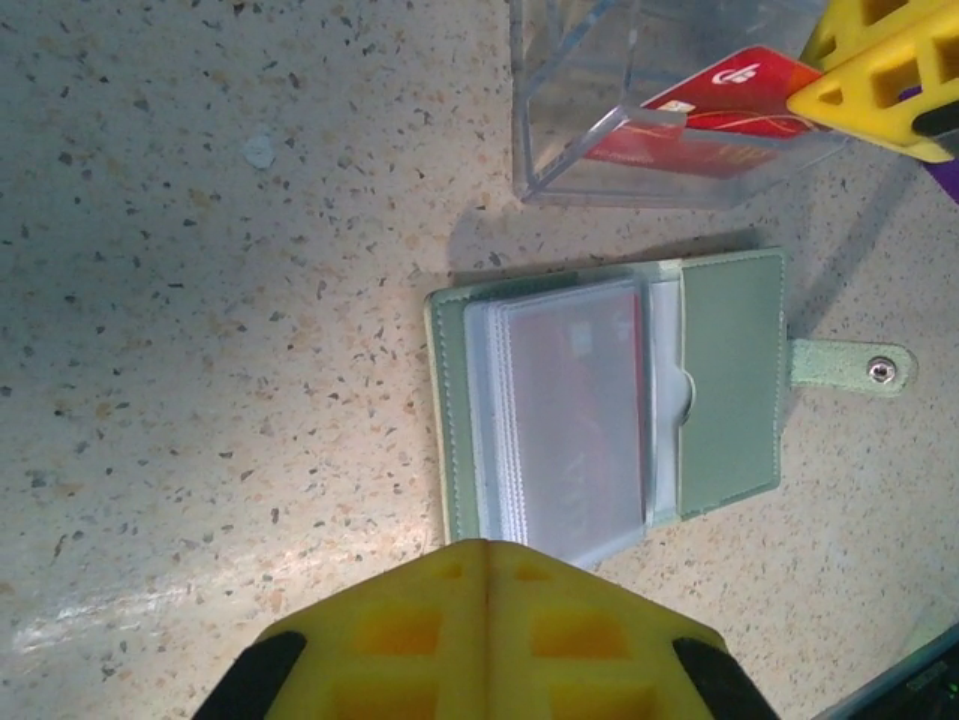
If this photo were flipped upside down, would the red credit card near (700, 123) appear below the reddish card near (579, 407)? Yes.
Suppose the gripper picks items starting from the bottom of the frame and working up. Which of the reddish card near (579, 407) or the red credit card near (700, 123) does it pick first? The reddish card.
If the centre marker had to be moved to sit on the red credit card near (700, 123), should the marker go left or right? Right.
